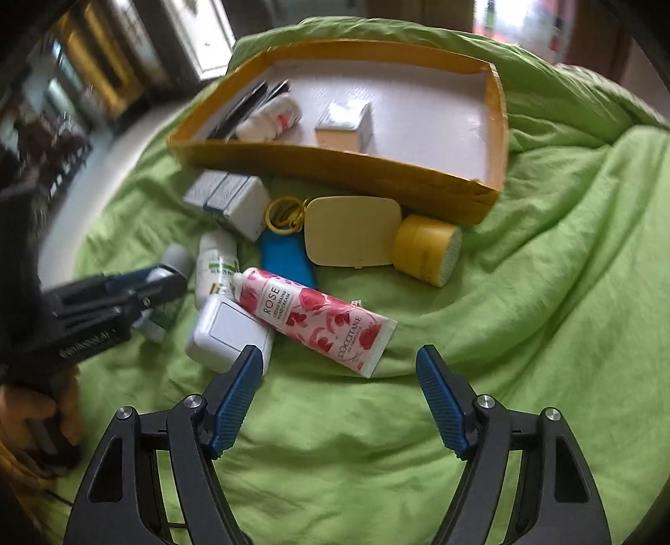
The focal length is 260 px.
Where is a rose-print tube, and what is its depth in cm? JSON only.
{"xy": [340, 330], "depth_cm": 14.5}
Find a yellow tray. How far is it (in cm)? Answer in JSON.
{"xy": [438, 148], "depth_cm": 18.7}
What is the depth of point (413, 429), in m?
0.131
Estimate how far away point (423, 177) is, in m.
0.139
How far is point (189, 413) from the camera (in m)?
0.063
